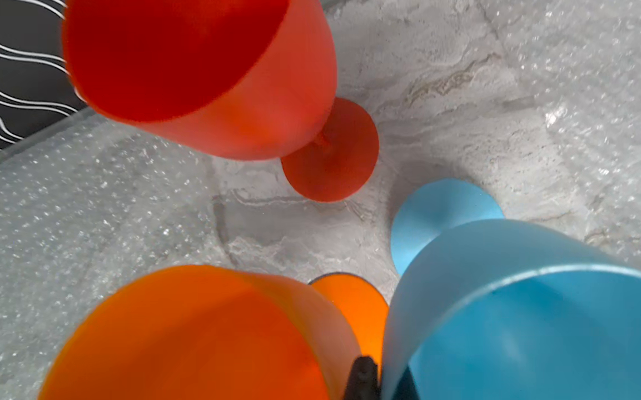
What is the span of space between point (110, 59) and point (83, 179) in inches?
8.92

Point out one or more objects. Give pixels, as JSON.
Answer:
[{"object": "red goblet", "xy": [184, 6]}, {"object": "orange goblet", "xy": [184, 387]}, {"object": "light blue goblet", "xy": [582, 375]}]

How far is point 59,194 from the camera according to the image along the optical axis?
1.137 feet

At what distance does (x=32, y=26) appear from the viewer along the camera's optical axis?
29.0 cm

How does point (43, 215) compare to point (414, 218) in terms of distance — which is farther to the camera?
point (43, 215)

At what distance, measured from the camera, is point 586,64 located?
0.739 feet

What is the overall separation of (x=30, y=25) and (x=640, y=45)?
419 millimetres

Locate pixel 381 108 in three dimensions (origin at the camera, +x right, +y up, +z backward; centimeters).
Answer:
(4.6, 6.4, -26.9)

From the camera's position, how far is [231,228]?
29.3 centimetres

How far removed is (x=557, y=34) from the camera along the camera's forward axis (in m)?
0.234

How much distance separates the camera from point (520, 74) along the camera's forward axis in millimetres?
239

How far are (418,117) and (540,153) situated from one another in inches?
3.42

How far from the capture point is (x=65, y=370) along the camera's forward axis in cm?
12.2

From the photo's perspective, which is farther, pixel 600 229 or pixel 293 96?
pixel 600 229

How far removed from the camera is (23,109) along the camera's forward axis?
0.358 m

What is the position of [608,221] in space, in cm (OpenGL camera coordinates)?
(18.2, -1.3, -20.9)

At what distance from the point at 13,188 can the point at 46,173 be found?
0.103ft
